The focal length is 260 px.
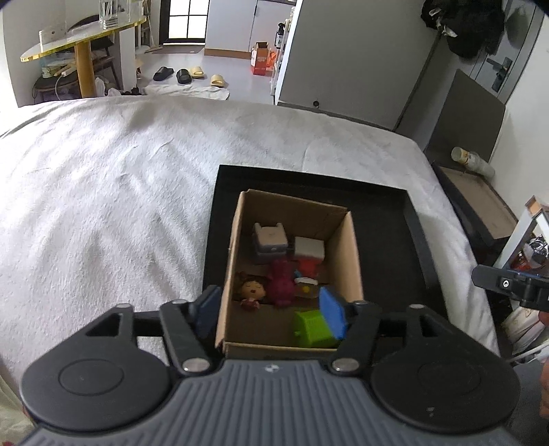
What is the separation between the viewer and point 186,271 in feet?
1.19

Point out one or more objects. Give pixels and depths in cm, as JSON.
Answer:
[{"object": "white bed", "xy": [120, 206], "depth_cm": 41.4}, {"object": "cardboard box", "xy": [343, 271], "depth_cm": 33.6}, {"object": "green block", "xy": [310, 328], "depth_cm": 28.4}, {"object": "grey box-shaped toy", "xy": [269, 238], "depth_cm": 35.7}, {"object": "doll", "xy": [252, 292], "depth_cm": 32.9}]

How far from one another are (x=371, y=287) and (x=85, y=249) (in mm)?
490

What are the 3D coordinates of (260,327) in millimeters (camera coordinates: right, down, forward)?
(-14, 131, 321)

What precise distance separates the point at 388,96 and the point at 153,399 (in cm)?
200.1

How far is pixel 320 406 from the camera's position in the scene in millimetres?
45

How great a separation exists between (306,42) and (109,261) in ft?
5.27

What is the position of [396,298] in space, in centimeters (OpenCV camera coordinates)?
(22.1, 12.2, 39.6)

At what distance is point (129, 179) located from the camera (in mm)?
461

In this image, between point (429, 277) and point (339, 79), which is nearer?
point (429, 277)

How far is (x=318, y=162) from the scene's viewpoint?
601 mm

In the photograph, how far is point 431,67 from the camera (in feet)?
4.03

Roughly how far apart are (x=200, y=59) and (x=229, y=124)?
2.29m

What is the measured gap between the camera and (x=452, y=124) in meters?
0.77

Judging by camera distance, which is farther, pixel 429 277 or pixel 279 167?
pixel 279 167

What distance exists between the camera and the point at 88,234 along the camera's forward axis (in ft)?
1.20

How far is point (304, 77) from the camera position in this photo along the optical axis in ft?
4.85

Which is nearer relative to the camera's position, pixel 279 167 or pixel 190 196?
pixel 190 196
